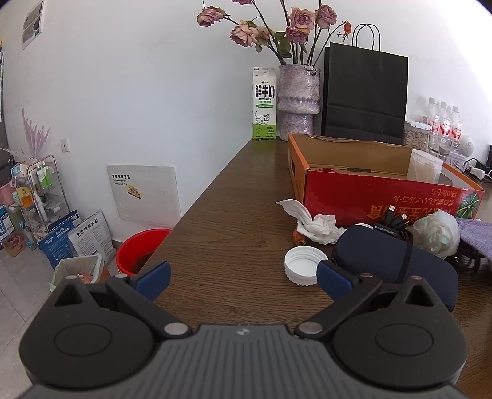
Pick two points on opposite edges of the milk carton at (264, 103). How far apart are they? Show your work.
True span ≈ 7.2 cm
Edge pixels: (252, 103), (276, 103)
Apparent span = 276 - 252 = 24 px
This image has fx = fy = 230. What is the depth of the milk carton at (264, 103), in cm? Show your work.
Depth = focal length * true span / apparent span = 230 * 7.2 / 24 = 69.0 cm
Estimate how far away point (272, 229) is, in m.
0.27
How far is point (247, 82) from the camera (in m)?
0.72
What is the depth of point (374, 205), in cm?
25.0
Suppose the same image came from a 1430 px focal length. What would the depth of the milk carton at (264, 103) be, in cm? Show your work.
Depth = focal length * true span / apparent span = 1430 * 7.2 / 24 = 429.0 cm
